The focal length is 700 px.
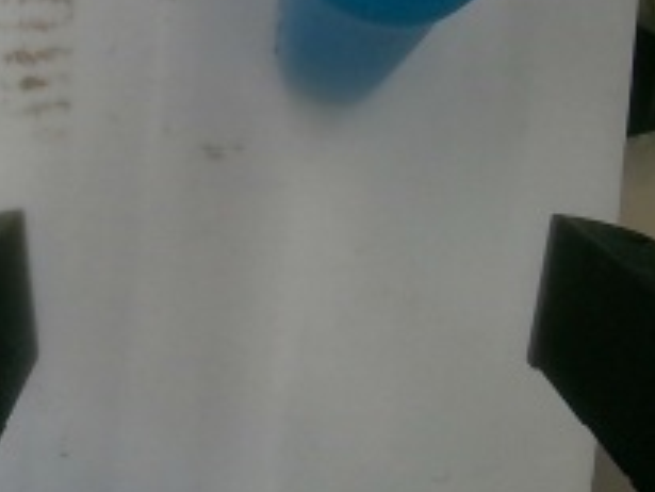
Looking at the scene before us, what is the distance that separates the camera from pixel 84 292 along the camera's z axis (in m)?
0.280

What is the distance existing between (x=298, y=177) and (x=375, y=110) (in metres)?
0.040

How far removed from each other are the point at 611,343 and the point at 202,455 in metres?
0.230

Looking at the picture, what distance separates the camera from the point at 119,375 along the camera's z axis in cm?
28.4

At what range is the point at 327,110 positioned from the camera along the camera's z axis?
28.1 centimetres

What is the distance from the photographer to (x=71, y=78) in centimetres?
27.1

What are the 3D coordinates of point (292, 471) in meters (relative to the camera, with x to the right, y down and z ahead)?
(-0.016, 0.094, 0.294)

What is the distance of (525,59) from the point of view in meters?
0.286

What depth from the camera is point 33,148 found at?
0.272 metres

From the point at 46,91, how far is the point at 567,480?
0.267 m

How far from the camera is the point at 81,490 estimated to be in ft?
0.944

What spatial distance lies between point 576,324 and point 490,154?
197 mm

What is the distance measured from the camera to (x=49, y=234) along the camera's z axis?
0.276 meters

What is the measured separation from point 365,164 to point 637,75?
0.322 meters

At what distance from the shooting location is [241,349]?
287 millimetres

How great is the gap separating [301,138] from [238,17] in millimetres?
55

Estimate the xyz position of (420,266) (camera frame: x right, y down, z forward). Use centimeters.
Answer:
(3.6, 0.8, 29.0)

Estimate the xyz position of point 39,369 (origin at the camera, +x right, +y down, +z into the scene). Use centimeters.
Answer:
(-12.2, 5.3, 28.1)
